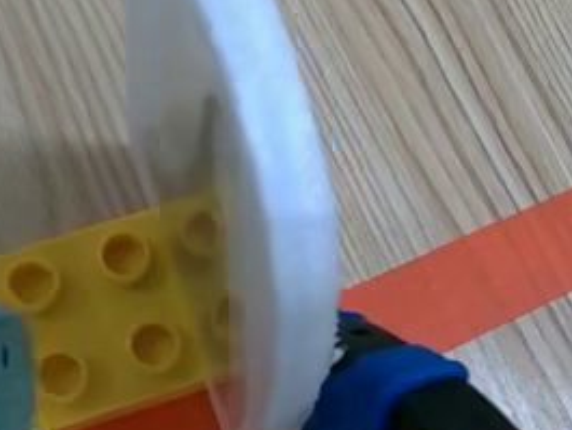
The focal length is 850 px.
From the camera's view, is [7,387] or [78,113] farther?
[78,113]

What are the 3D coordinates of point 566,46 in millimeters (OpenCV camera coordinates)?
(66, -39, 208)

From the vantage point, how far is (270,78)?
8.2cm

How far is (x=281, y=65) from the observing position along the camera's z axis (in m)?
0.083

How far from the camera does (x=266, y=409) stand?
86mm

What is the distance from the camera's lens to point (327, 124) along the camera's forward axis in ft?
0.622

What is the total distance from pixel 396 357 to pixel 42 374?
0.079 meters

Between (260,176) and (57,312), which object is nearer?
(260,176)

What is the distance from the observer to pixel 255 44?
0.082 meters

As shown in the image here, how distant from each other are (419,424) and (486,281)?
112 mm

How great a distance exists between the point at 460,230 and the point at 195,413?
0.071 m

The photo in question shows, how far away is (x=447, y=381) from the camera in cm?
8.6

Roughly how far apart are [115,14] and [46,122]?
29 mm

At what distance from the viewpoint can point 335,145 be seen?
18.8 centimetres

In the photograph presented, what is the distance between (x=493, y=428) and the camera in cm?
7.9

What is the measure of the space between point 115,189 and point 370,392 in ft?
0.342

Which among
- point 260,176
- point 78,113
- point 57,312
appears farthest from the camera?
point 78,113

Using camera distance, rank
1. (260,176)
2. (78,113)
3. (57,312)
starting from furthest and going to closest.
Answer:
(78,113) > (57,312) > (260,176)

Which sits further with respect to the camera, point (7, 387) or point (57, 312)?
point (57, 312)

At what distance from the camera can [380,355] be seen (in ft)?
0.291

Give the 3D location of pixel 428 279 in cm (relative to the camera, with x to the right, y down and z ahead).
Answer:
(3.0, 1.4, 18.3)

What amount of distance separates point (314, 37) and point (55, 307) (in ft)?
0.286

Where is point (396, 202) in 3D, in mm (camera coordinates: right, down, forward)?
(24, -2, 187)
